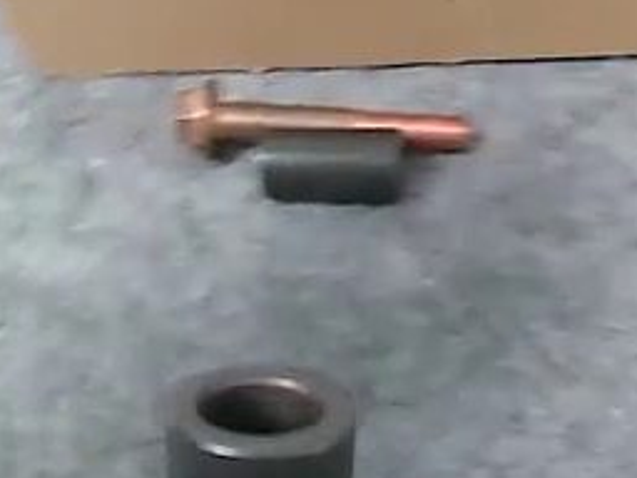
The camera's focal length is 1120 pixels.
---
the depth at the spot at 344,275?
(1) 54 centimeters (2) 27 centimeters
2
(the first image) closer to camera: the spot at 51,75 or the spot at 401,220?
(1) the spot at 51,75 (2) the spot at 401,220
2
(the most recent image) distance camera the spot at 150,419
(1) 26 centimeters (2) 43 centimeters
1
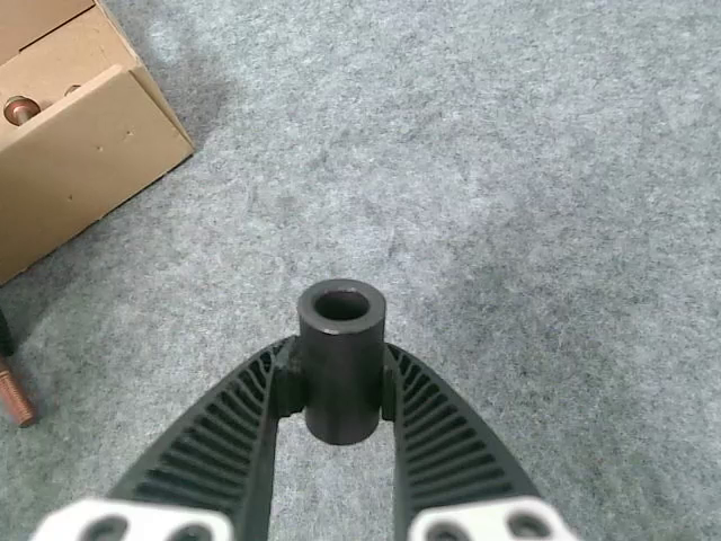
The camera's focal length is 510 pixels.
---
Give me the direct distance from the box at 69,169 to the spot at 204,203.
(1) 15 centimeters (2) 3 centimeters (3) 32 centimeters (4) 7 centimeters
4
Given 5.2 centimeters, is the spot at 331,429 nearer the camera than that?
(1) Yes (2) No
2
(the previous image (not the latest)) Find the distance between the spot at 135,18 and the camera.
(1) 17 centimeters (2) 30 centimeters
2
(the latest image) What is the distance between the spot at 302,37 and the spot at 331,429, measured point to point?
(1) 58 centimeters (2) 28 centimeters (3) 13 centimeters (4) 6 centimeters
2
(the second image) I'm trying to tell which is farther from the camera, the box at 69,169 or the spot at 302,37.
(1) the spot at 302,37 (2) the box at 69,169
1
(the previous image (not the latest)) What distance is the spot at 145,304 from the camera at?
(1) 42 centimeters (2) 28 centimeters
2
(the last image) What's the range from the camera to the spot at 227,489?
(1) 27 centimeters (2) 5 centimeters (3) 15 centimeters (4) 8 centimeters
4
